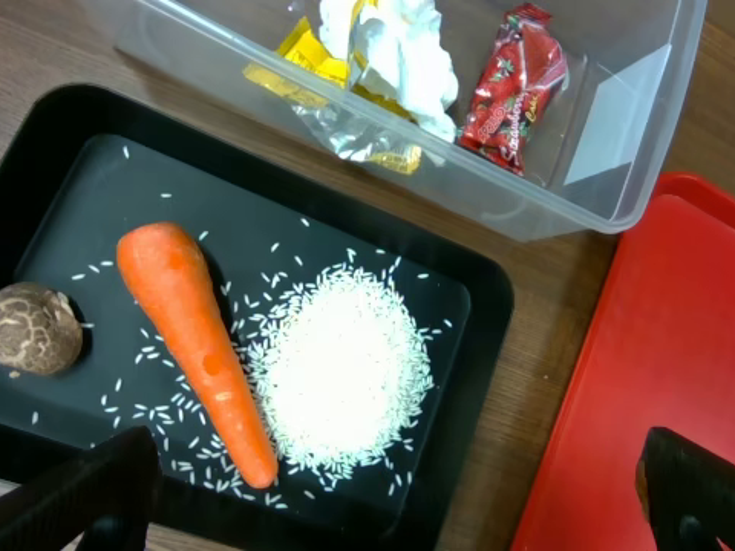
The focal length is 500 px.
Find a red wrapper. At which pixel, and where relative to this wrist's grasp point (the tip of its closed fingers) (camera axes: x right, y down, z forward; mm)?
[518,84], offset (92, -158, 222)

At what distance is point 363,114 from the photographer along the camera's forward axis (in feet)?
0.720

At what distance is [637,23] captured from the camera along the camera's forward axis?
304 millimetres

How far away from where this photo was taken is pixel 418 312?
31.2 cm

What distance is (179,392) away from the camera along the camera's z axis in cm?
28.2

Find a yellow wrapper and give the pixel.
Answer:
(305, 54)

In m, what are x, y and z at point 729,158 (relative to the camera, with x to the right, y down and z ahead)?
(0.293, -0.095, 0.378)

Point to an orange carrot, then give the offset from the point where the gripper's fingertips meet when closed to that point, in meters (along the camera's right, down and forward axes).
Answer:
(195,345), offset (-0.093, 0.001, 0.164)

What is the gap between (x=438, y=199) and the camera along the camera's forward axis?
0.316 meters

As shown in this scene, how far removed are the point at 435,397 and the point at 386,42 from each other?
0.684 feet

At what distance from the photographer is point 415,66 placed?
0.291 m

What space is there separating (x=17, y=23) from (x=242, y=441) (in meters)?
0.263

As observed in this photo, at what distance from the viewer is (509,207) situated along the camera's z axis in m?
0.266

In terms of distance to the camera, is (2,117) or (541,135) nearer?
(2,117)

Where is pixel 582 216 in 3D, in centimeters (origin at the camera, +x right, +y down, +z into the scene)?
(10.5, -2.9, 23.5)

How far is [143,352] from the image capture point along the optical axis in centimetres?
28.1

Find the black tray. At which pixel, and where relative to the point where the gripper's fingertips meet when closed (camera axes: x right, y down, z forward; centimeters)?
(495, 290), offset (7.1, -2.5, 19.8)

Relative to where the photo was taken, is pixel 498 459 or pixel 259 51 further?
pixel 498 459

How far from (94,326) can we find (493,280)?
224mm

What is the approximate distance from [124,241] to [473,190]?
7.11 inches

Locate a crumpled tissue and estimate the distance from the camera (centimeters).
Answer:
(403, 46), 28.9 centimeters

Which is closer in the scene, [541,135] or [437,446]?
[437,446]

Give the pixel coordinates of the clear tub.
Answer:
(631, 153)
